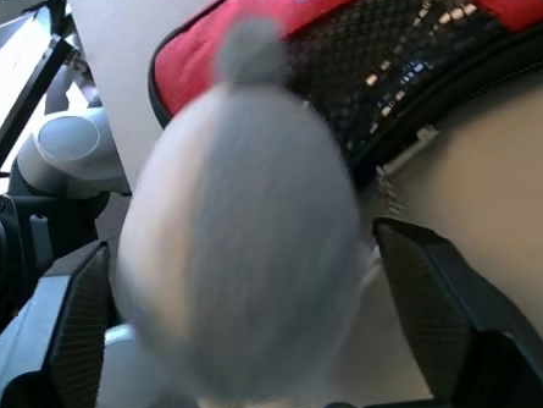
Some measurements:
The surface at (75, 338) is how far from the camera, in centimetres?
9.5 cm
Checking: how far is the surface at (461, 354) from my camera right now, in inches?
3.6 in
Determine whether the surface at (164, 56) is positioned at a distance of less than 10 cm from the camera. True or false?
false
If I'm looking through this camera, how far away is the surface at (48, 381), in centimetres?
8.0 cm
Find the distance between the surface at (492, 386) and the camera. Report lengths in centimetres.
9.0 cm
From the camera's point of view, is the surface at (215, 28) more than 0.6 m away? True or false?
false
